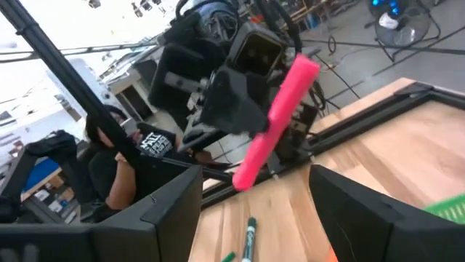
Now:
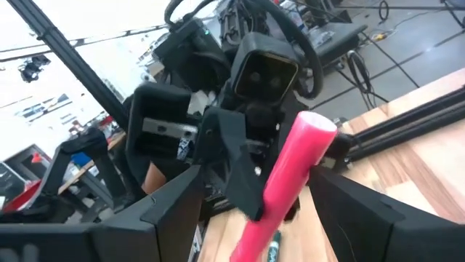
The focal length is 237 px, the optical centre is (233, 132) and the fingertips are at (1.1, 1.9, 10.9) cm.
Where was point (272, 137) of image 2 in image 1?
[262, 100]
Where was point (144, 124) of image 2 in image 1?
[166, 78]
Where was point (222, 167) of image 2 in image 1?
[228, 113]
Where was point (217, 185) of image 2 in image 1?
[224, 128]
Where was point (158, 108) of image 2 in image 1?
[180, 66]
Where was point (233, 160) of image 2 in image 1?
[241, 100]
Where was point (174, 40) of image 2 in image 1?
[181, 25]
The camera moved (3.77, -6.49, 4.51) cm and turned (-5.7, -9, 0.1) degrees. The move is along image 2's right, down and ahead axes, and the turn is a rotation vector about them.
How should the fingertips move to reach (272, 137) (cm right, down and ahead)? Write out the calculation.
In image 1: (262, 100)
Lens distortion: small
Corrected for the turn = (262, 100) rotated by (5.7, 9, -0.1) degrees = (302, 74)
Shift in y = 74 - 137 = -63 px
Pixels from centre = 74 - 132 = -58 px
Depth = (focal length * move down - pixels from centre * move ahead) / shift = (237 * (-6.49) - (-58) * 4.51) / (-63) = (-1538.13 - (-261.58)) / (-63) = -1276.55 / (-63) = 20.3 cm
Right of the camera = (x - centre x) * depth / focal length = (272 - 233) * 20.3 / 237 = 3.3 cm
Down from the camera = (y - centre y) * depth / focal length = (137 - 132) * 20.3 / 237 = 0.4 cm
From the fingertips = (right, down, depth) - fingertips = (3.3, 0.4, 20.3) - (1.1, 1.9, 10.9) = (2.2, -1.5, 9.4) cm
Between the fingers? no
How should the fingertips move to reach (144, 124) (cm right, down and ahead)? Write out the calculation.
In image 1: (166, 78)
Lens distortion: small
Corrected for the turn = (166, 78) rotated by (5.7, 9, -0.1) degrees = (203, 55)
Shift in y = 55 - 124 = -69 px
Pixels from centre = 55 - 132 = -77 px
Depth = (focal length * move down - pixels from centre * move ahead) / shift = (237 * (-6.49) - (-77) * 4.51) / (-69) = (-1538.13 - (-347.27)) / (-69) = -1190.86 / (-69) = 17.3 cm
Right of the camera = (x - centre x) * depth / focal length = (144 - 233) * 17.3 / 237 = -6.5 cm
Down from the camera = (y - centre y) * depth / focal length = (124 - 132) * 17.3 / 237 = -0.6 cm
From the fingertips = (right, down, depth) - fingertips = (-6.5, -0.6, 17.3) - (1.1, 1.9, 10.9) = (-7.6, -2.5, 6.4) cm
Between the fingers? no
